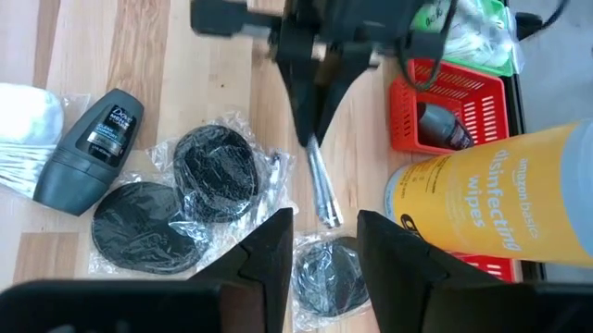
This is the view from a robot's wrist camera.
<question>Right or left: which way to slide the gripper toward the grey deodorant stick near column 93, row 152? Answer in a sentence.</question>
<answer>To line up with the grey deodorant stick near column 93, row 152, the gripper must shift left.</answer>
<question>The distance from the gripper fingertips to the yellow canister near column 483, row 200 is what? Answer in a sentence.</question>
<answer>The gap between the jaw tips and the yellow canister near column 483, row 200 is about 19.1 centimeters.</answer>
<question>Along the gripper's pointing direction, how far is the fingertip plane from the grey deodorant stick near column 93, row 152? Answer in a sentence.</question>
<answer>Counting only the direction the gripper points, the grey deodorant stick near column 93, row 152 is ahead of the jaw tips by 12.1 centimeters.</answer>
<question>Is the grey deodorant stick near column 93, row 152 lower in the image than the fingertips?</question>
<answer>No.</answer>
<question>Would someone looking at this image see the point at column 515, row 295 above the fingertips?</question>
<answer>No.</answer>
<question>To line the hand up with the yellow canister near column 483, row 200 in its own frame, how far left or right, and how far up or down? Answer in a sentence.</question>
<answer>In the end effector's frame, pointing the fingers straight at the yellow canister near column 483, row 200 calls for a shift of 13.8 centimeters right and 5.2 centimeters down.</answer>
